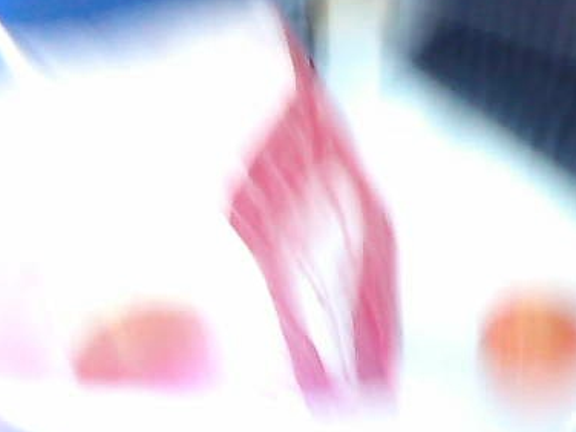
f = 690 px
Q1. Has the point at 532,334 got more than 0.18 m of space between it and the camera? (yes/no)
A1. Yes.

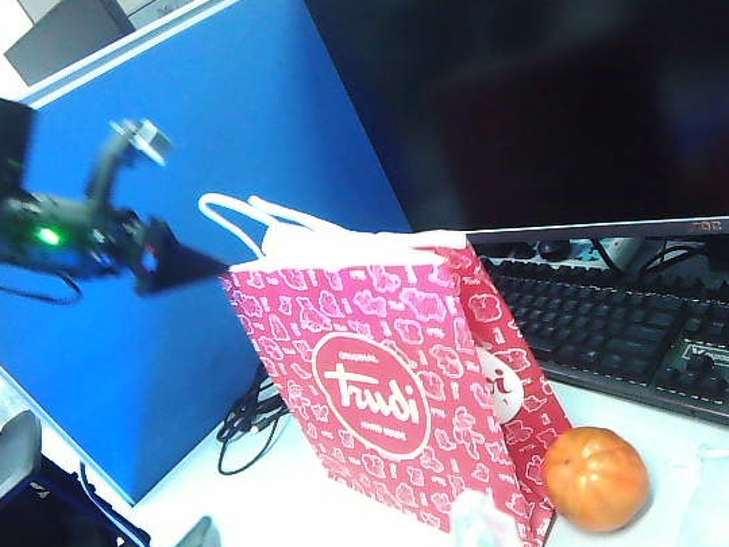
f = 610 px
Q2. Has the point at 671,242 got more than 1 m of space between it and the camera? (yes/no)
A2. No.

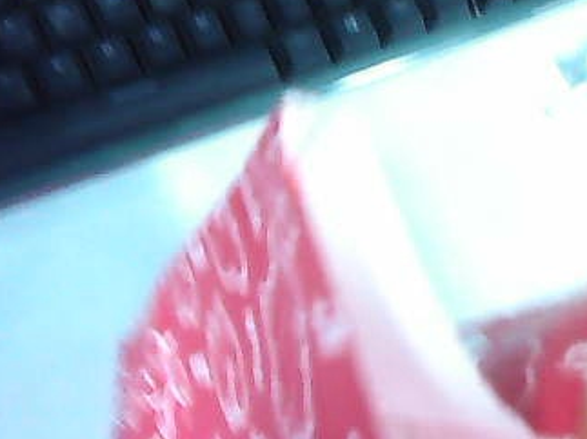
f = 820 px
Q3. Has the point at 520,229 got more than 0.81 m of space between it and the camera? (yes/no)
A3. No.

